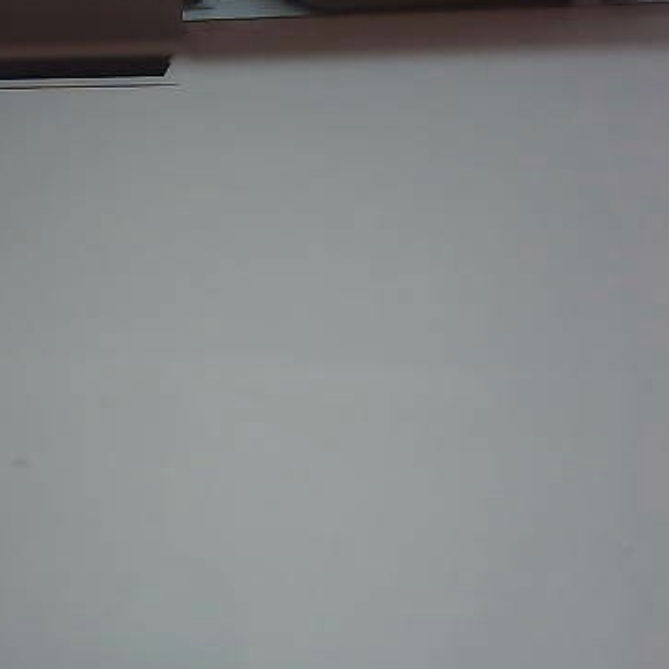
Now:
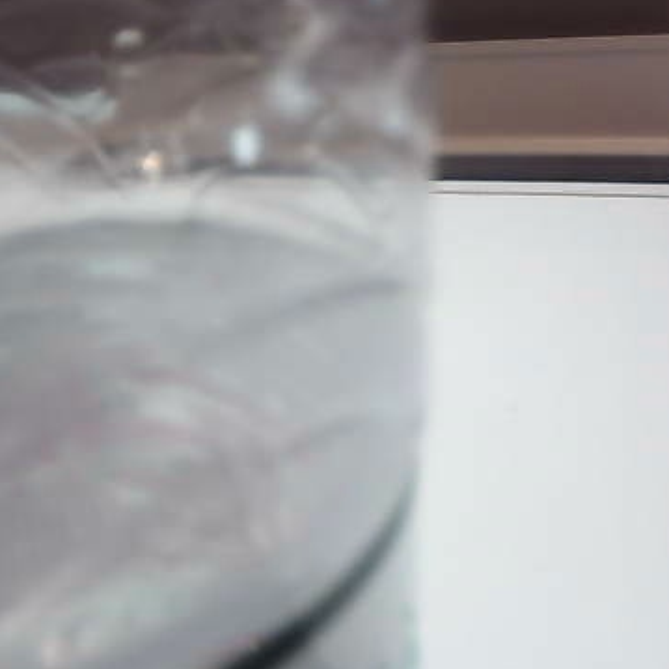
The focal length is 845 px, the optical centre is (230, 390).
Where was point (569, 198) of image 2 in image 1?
[80, 89]
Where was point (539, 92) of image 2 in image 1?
[80, 9]
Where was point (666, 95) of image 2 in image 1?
[159, 10]
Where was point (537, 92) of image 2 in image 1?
[79, 9]
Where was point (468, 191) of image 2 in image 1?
[18, 86]
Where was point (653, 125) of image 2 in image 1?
[161, 33]
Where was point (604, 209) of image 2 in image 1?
[97, 96]
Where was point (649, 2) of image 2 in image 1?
out of view
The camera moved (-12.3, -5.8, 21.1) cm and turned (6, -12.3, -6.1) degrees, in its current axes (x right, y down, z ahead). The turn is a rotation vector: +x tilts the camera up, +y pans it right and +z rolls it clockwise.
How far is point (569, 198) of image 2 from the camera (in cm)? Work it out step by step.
Match in image 1: (80, 89)
Lens distortion: small
With the camera's turn undone = (80, 89) rotated by (-6, 12.3, 6.1) degrees = (291, 184)
Disparity in x = 291 - 569 = -278 px
Pixels from centre = 291 - 230 = 61 px
Depth = (focal length * move right - pixels from centre * move ahead) / disparity = (845 * (-12.3) - 61 * 21.1) / (-278) = (-10393.5 - 1287.1) / (-278) = -11680.6 / (-278) = 42.0 cm
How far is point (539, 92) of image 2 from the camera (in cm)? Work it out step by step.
Match in image 1: (80, 9)
Lens distortion: small
With the camera's turn undone = (80, 9) rotated by (-6, 12.3, 6.1) degrees = (300, 111)
Disparity in x = 300 - 539 = -239 px
Pixels from centre = 300 - 230 = 70 px
Depth = (focal length * move right - pixels from centre * move ahead) / disparity = (845 * (-12.3) - 70 * 21.1) / (-239) = (-10393.5 - 1477) / (-239) = -11870.5 / (-239) = 49.7 cm
